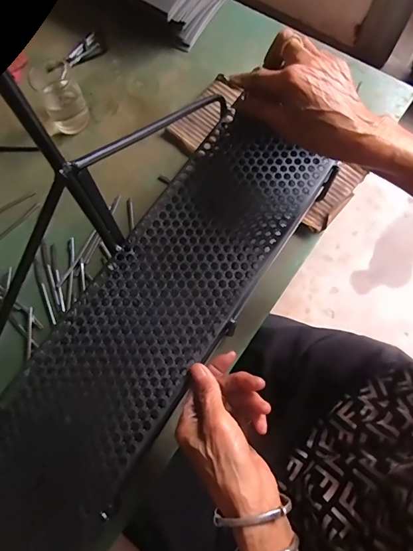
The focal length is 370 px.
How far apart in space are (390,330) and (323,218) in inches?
27.32

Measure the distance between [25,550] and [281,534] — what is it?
25.0 centimetres

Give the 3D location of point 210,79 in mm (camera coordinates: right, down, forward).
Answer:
(7, -297, 565)

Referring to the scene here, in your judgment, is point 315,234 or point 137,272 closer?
point 137,272

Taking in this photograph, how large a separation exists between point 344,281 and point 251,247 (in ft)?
2.519

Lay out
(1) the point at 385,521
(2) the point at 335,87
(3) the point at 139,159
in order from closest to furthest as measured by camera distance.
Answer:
1. (1) the point at 385,521
2. (2) the point at 335,87
3. (3) the point at 139,159

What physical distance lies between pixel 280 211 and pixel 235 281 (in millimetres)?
100

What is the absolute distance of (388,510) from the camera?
0.262 m

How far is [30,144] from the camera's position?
54.6 cm

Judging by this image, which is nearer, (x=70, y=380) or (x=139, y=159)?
(x=70, y=380)

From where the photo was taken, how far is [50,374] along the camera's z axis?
0.447 m

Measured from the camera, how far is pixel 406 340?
1035 mm

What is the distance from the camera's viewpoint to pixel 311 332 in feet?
1.599

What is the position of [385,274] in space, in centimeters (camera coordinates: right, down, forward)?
(54.4, -0.3, 113.3)

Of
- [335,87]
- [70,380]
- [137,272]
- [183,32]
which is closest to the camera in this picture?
[335,87]

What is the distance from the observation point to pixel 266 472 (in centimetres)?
31.5

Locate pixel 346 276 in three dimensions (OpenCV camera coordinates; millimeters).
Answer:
(405, 3, 1082)

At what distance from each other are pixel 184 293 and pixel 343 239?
878 millimetres

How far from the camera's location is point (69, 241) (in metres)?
0.495

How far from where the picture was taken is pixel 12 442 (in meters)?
0.408

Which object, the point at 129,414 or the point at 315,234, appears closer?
the point at 129,414

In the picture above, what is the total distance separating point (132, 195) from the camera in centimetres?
50.2

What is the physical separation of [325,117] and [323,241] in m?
0.845
